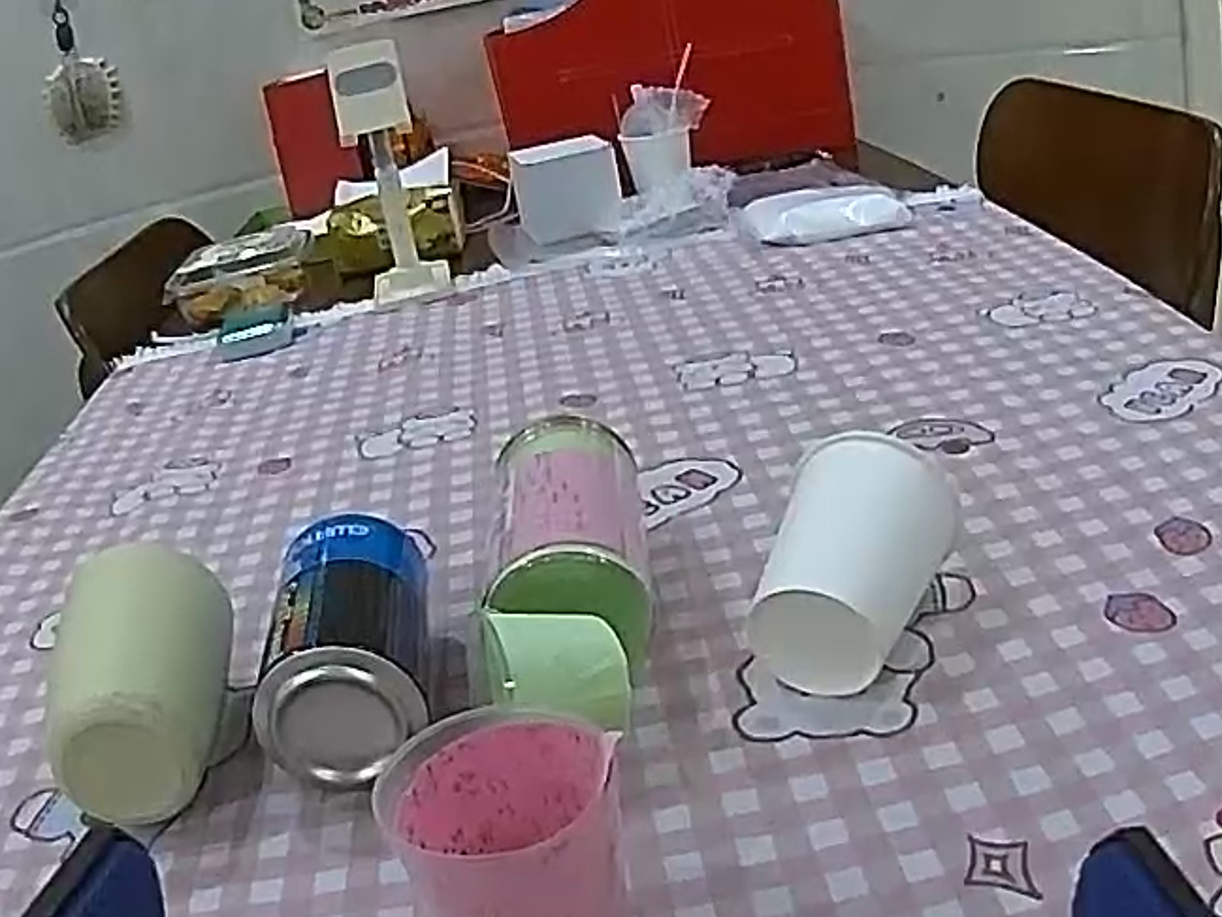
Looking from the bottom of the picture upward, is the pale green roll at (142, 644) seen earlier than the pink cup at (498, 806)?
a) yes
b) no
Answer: b)
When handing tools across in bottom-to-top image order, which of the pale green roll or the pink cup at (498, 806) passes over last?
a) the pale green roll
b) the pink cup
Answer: a)
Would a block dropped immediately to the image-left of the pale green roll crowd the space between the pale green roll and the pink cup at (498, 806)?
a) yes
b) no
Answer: b)
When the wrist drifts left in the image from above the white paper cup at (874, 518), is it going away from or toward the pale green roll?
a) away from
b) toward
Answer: b)
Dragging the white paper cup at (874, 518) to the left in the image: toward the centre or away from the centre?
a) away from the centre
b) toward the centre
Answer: b)
